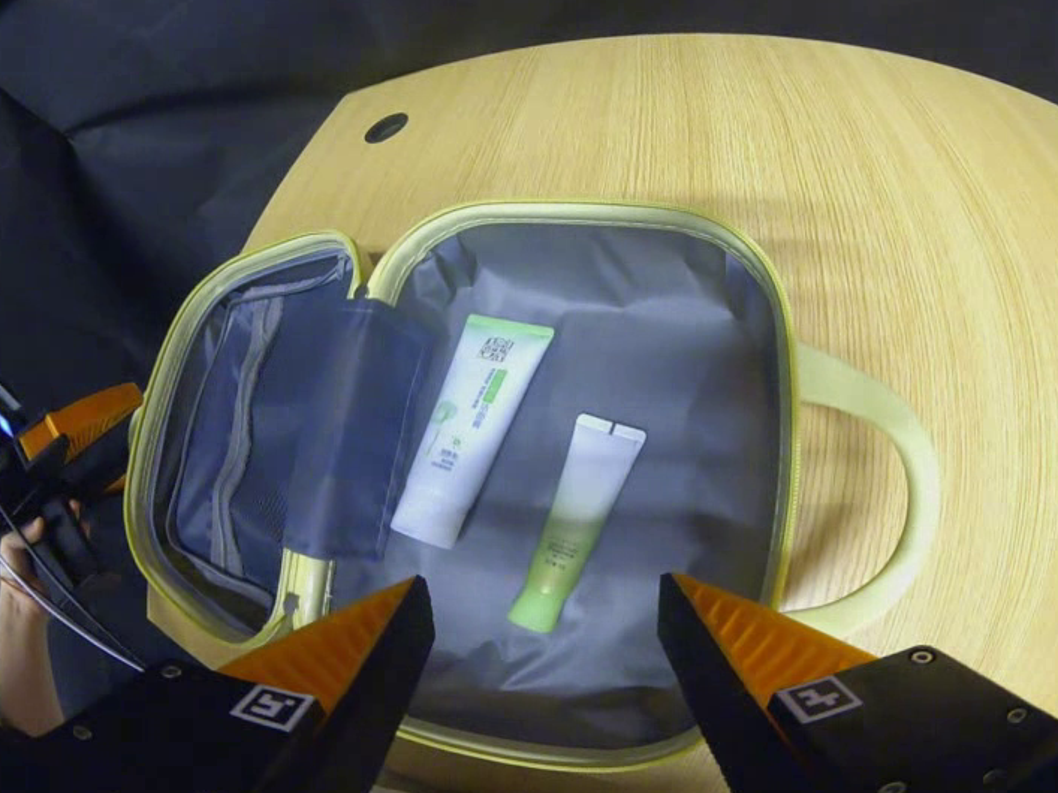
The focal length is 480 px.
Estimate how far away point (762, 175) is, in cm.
27.2
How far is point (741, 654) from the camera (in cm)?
8.7
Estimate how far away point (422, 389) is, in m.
0.278
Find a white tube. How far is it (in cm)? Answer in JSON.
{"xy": [469, 431], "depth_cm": 25.7}
